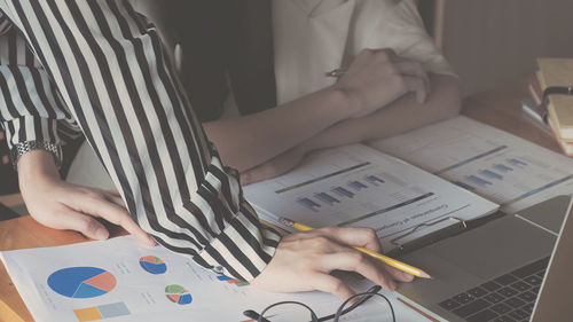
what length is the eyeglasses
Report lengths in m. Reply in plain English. My estimate is 0.15 metres.
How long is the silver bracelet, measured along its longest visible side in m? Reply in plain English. About 0.06 metres.
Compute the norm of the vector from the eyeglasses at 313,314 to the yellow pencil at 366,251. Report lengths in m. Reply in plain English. Straight line: 0.12 metres.
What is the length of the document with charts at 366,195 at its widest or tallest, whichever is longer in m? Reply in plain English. About 0.31 metres, I think.
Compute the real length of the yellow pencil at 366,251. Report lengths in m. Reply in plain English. Somewhere around 0.17 metres.
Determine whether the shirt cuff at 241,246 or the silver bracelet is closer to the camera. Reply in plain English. Should be the shirt cuff.
